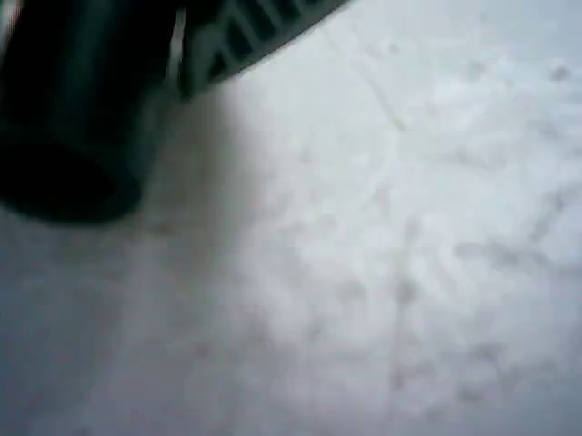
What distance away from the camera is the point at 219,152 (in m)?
0.118

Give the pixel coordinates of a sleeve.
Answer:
(74, 119)

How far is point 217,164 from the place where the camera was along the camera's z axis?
0.120 m

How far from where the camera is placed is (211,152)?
11.8cm
